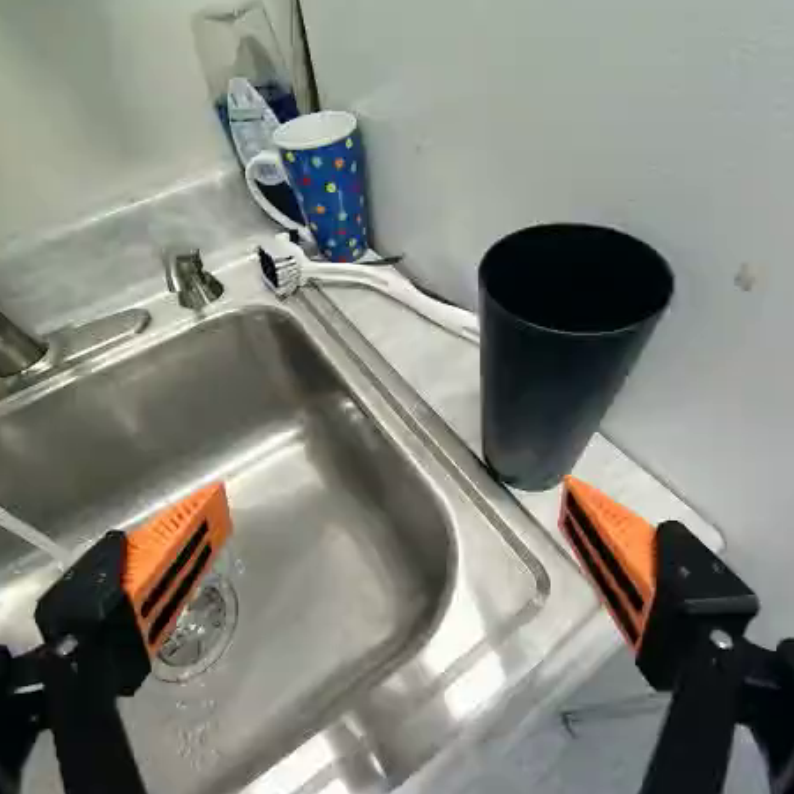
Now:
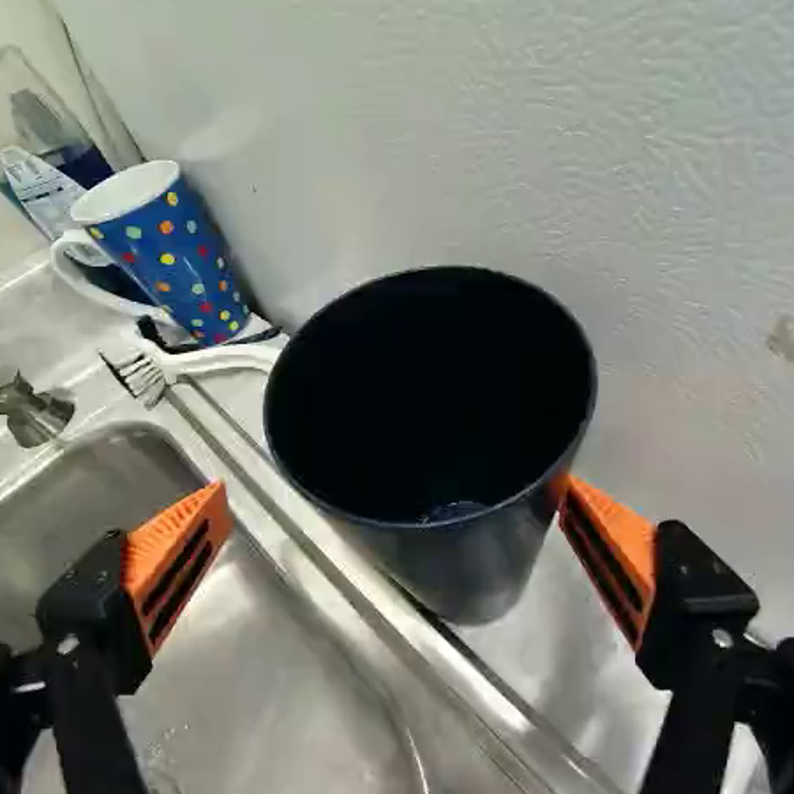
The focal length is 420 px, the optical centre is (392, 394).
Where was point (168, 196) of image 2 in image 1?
[347, 140]
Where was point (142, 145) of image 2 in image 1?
[321, 96]
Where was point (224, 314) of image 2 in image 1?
[352, 242]
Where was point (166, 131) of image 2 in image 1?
[348, 88]
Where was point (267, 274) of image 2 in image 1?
[398, 216]
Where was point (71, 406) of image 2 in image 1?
[221, 287]
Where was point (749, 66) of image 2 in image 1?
[744, 131]
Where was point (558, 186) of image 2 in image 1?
[643, 176]
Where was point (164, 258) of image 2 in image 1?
[329, 187]
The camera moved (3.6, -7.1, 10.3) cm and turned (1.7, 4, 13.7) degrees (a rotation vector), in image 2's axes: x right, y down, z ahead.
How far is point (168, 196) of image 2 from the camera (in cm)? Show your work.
Match in image 1: (347, 140)
Lens distortion: small
With the camera's turn undone = (347, 140) rotated by (-1.7, -4, -13.7) degrees = (261, 174)
Parallax in x = 261 - 168 = 93 px
Pixels from centre = 261 - 392 = -131 px
Depth = (focal length * move right - pixels from centre * move ahead) / parallax = (420 * 3.6 - (-131) * 10.3) / 93 = (1512 - (-1349.3)) / 93 = 2861.3 / 93 = 30.8 cm
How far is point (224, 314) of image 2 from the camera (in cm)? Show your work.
Match in image 1: (352, 242)
Lens distortion: small
With the camera's turn undone = (352, 242) rotated by (-1.7, -4, -13.7) degrees = (289, 271)
Parallax in x = 289 - 224 = 65 px
Pixels from centre = 289 - 392 = -103 px
Depth = (focal length * move right - pixels from centre * move ahead) / parallax = (420 * 3.6 - (-103) * 10.3) / 65 = (1512 - (-1060.9)) / 65 = 2572.9 / 65 = 39.6 cm
